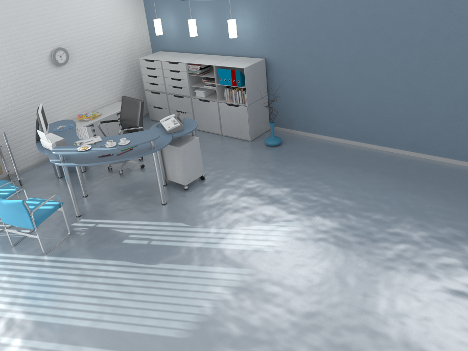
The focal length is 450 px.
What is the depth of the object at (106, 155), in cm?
517.9
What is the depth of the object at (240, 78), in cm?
665.2
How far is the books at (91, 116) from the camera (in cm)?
739.1
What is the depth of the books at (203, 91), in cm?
737.0
